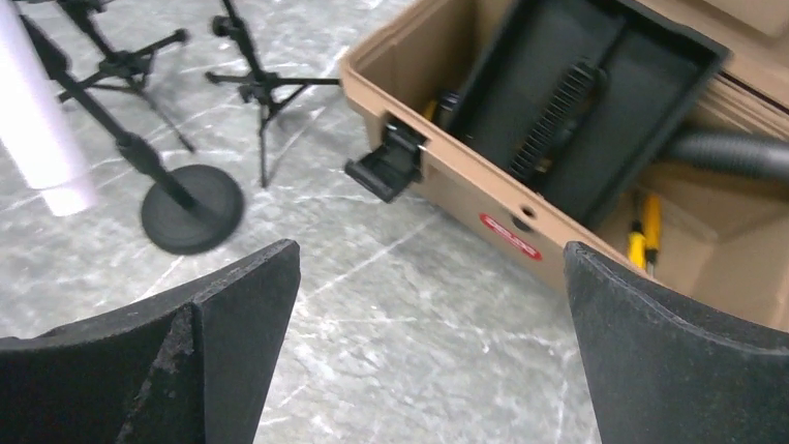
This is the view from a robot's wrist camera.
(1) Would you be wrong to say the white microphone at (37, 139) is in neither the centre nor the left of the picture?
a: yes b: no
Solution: a
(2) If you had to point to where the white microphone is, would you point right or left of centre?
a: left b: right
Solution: a
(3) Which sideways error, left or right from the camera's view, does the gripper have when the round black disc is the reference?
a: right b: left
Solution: a
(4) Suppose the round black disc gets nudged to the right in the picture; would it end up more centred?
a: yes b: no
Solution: a
